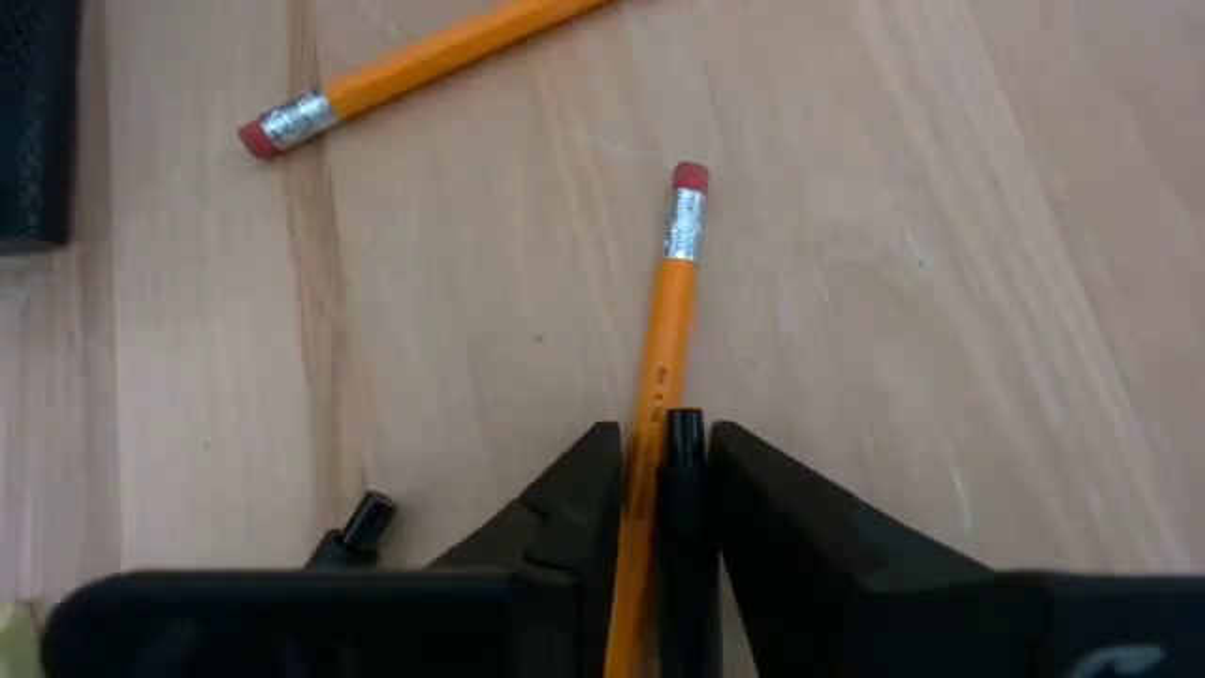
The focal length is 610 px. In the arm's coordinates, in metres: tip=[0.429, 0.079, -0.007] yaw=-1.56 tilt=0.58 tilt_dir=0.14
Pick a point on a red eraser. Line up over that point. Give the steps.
Red eraser: pixel (691, 176)
Where the gripper would land: (664, 445)
Gap right in the image: about 0.007 m
Gap up in the image: about 0.049 m
Image right, in the arm's axes = (cos(yaw), sin(yaw)) = (cos(-1.56), sin(-1.56)) = (0.011, -1.000)
Image up, in the arm's axes = (-sin(yaw), cos(yaw)) = (1.000, 0.011)
Move = gap right * image right + gap up * image up = 0.007 * (0.011, -1.000) + 0.049 * (1.000, 0.011) = (0.049, -0.006) m
New position = tip + move = (0.429, 0.079) + (0.049, -0.006) = (0.478, 0.073) m
Distance to move = sqrt(0.049^2 + (-0.006)^2) = 0.049 m
Lined up before the move (within 0.02 m)? 0.049 >= 0.02, so no
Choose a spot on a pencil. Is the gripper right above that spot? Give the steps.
Pencil: pixel (496, 29)
Where the gripper would land: (664, 445)
Gap right in the image: about -0.031 m
Gap up in the image: about 0.081 m
Image right, in the arm's axes = (cos(yaw), sin(yaw)) = (cos(-1.56), sin(-1.56)) = (0.011, -1.000)
Image up, in the arm's axes = (-sin(yaw), cos(yaw)) = (1.000, 0.011)
Move = gap right * image right + gap up * image up = -0.031 * (0.011, -1.000) + 0.081 * (1.000, 0.011) = (0.081, 0.032) m
New position = tip + move = (0.429, 0.079) + (0.081, 0.032) = (0.510, 0.111) m
Distance to move = sqrt(0.081^2 + 0.032^2) = 0.087 m
Lined up (within 0.02 m)? 0.087 >= 0.02, so no
